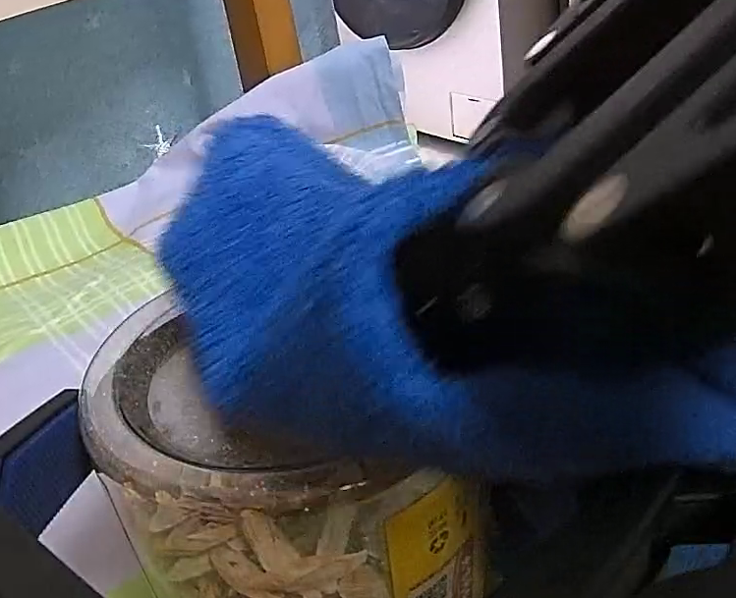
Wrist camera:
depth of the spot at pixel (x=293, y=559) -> 0.105 m
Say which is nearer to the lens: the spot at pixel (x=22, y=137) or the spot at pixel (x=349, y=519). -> the spot at pixel (x=349, y=519)
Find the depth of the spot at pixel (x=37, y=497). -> 0.110 m
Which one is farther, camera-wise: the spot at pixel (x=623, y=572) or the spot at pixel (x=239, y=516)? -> the spot at pixel (x=239, y=516)
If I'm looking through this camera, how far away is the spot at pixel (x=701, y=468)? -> 0.094 m
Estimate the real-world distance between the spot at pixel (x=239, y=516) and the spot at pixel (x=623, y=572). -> 0.054 m
